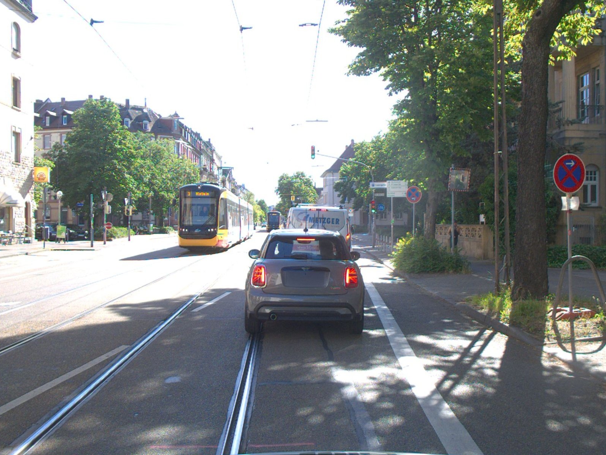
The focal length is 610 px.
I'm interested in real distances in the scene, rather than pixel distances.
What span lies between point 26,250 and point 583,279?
28.8 m

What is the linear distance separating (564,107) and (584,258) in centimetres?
885

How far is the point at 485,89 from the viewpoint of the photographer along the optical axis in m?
20.7

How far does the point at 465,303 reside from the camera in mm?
11895

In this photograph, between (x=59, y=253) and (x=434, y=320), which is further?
(x=59, y=253)

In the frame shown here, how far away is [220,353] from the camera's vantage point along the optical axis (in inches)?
287

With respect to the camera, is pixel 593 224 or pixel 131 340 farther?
pixel 593 224

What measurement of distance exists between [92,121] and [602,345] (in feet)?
194

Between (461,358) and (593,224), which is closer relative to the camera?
(461,358)

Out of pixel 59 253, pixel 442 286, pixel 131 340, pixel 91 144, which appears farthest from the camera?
pixel 91 144

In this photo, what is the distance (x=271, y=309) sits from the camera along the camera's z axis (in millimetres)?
8228

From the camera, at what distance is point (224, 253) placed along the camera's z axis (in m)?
31.5

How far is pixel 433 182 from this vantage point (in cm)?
2090

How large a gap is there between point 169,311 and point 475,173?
16588 mm

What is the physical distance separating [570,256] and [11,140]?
3468cm

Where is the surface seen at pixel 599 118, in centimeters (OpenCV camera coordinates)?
(1360, -474, 2773)

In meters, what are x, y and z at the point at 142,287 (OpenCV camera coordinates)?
(-4.02, 1.44, 15.42)

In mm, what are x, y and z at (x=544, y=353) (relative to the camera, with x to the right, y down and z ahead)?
(3164, 1570, 7956)

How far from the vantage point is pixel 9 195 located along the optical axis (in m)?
38.7

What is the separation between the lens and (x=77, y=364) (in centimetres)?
677

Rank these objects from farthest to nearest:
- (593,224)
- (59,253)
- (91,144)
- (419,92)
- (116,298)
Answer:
(91,144) > (59,253) > (593,224) > (419,92) > (116,298)

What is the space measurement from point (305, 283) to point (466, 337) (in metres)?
2.56

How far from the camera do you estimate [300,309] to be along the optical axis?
8144 millimetres
